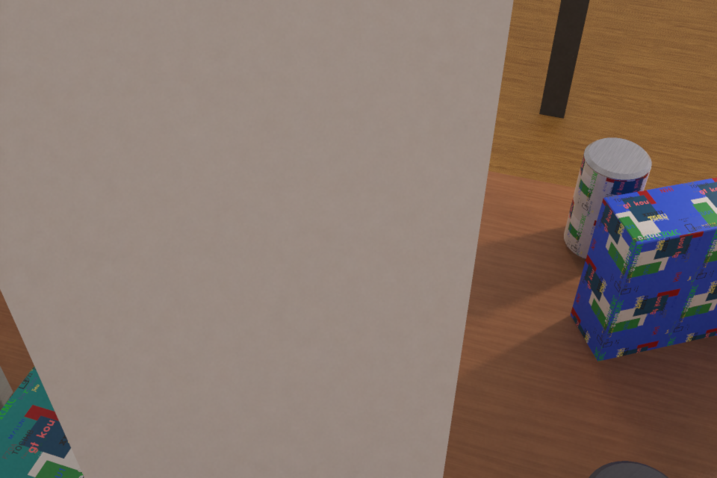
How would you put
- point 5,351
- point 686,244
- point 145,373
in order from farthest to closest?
1. point 5,351
2. point 686,244
3. point 145,373

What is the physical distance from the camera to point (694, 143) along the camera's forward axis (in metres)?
2.530

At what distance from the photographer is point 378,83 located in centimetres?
27.0

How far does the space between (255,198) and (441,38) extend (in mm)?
94

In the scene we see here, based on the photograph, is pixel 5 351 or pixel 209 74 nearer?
pixel 209 74

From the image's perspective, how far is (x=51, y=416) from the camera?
660mm

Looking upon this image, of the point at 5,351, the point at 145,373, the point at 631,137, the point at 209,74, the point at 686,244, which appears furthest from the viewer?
the point at 631,137

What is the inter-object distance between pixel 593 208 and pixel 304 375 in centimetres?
52.6

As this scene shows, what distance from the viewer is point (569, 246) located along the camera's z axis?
883 millimetres

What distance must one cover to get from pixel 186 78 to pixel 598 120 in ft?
8.221

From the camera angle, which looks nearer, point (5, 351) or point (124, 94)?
point (124, 94)

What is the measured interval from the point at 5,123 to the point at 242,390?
0.170 metres

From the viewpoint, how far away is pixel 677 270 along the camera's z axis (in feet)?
2.332

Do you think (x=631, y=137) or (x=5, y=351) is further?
(x=631, y=137)

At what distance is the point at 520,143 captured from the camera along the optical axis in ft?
8.280

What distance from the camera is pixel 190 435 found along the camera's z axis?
0.419 m

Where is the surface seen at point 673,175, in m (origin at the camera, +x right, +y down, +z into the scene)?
(0.932, -0.187, 2.415)

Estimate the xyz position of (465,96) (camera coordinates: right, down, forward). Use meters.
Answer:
(0.036, -0.048, 0.273)

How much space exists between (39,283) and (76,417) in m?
0.099

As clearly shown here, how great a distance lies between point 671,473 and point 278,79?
0.576m

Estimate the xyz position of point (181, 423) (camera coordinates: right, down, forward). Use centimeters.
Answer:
(-8.9, 9.3, 41.1)

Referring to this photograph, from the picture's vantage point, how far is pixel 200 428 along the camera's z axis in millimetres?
414

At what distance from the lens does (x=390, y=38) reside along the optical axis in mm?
258
